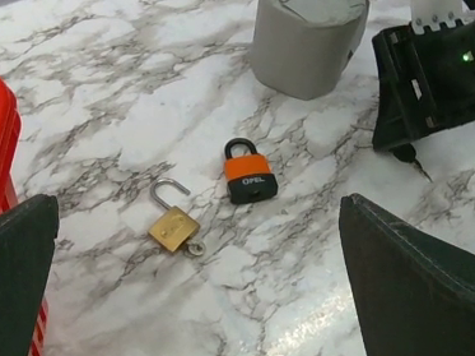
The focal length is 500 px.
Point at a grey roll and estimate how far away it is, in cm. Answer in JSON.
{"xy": [312, 4], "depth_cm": 47.5}
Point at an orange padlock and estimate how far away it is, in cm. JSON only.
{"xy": [250, 179], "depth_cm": 46.4}
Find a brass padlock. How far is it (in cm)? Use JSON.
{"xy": [173, 230], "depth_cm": 44.5}
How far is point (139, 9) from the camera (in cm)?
64.3
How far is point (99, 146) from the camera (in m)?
0.51
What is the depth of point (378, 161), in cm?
51.2
